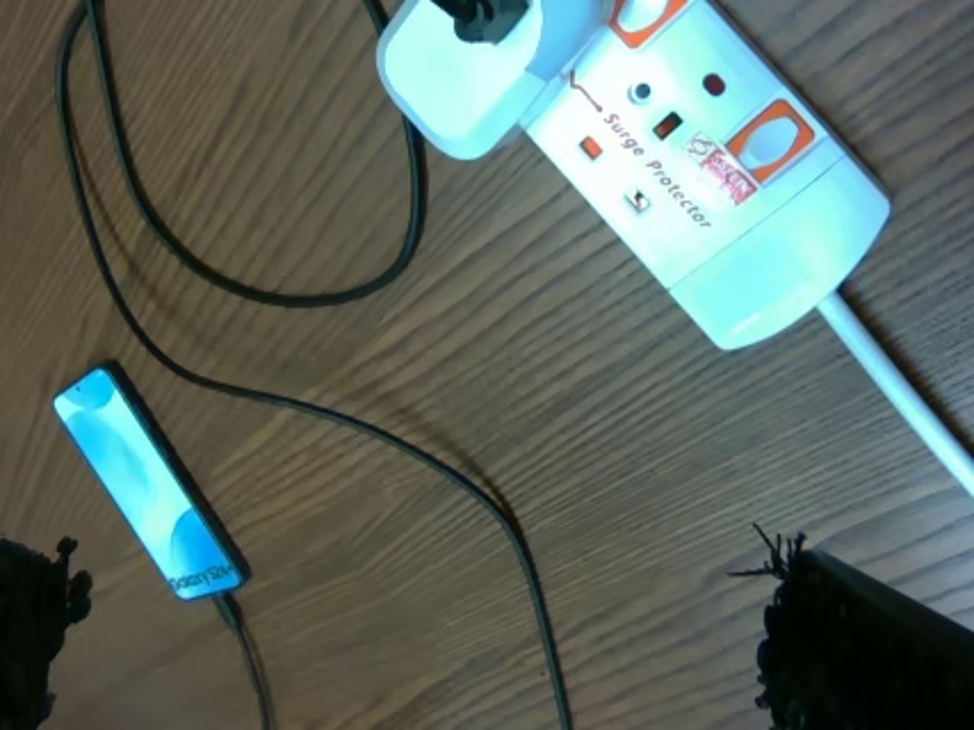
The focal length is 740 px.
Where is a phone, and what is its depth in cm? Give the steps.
Location: (108, 423)
Endpoints: (81, 380), (219, 592)
Size in the image = sqrt((219 - 81)^2 + (592 - 380)^2) = 253 px
True size ≈ 15.5 cm
Depth = focal length * true size / size in the image = 740 * 15.5 / 253 = 45.3 cm
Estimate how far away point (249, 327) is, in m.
0.38
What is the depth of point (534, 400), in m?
0.31
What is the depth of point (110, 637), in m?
0.57
